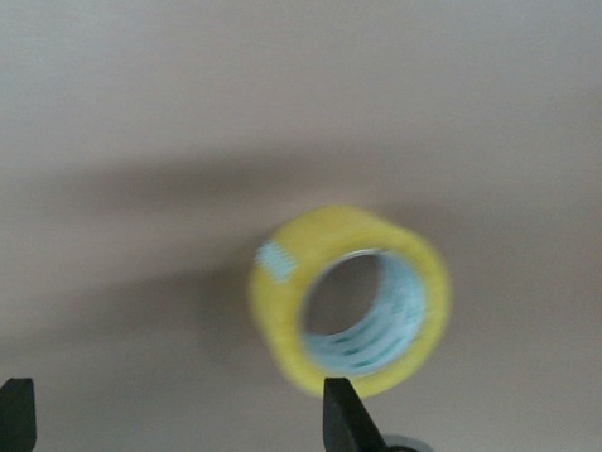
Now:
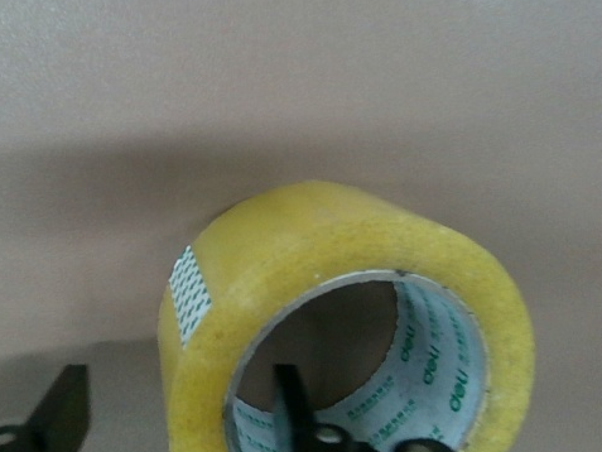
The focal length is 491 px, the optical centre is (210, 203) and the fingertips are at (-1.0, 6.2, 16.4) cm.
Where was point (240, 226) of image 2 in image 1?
[301, 228]
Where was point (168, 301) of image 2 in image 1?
[258, 267]
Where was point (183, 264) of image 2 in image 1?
[269, 246]
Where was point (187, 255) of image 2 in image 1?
[270, 244]
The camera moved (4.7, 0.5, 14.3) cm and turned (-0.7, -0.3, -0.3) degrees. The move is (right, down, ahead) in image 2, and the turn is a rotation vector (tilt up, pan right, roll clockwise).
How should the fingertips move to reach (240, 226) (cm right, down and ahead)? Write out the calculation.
Same point in image 1: (301, 228)
Lens distortion: small
Corrected for the turn = (301, 228) rotated by (0.7, 0.3, 0.3) degrees = (303, 222)
Shift in x = 303 − 240 = 63 px
Pixels from centre = 303 − 210 = 93 px
Depth = (focal length × move right − pixels from centre × move ahead) ÷ shift = (491 × 4.7 − 93 × 14.3) ÷ 63 = (2307.7 − 1329.9) ÷ 63 = 977.8 ÷ 63 = 15.5 cm
Right of the camera = (x − centre x) × depth ÷ focal length = (240 − 210) × 15.5 ÷ 491 = 0.9 cm
Down from the camera = (y − centre y) × depth ÷ focal length = (226 − 203) × 15.5 ÷ 491 = 0.7 cm
From the fingertips = (right, down, depth) − fingertips = (0.9, 0.7, 15.5) − (-1.0, 6.2, 16.4) = (1.9, -5.5, -0.9) cm
Between the fingers? no
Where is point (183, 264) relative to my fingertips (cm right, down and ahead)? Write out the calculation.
Same point in image 1: (269, 246)
Lens distortion: small
Corrected for the turn = (269, 246) rotated by (0.7, 0.3, 0.3) degrees = (271, 240)
Shift in x = 271 − 183 = 88 px
Pixels from centre = 271 − 210 = 61 px
Depth = (focal length × move right − pixels from centre × move ahead) ÷ shift = (491 × 4.7 − 61 × 14.3) ÷ 88 = (2307.7 − 872.3) ÷ 88 = 1435.4 ÷ 88 = 16.3 cm
Right of the camera = (x − centre x) × depth ÷ focal length = (183 − 210) × 16.3 ÷ 491 = -0.9 cm
Down from the camera = (y − centre y) × depth ÷ focal length = (264 − 203) × 16.3 ÷ 491 = 2.0 cm
From the fingertips = (right, down, depth) − fingertips = (-0.9, 2.0, 16.3) − (-1.0, 6.2, 16.4) = (0.1, -4.2, -0.1) cm
Between the fingers? no
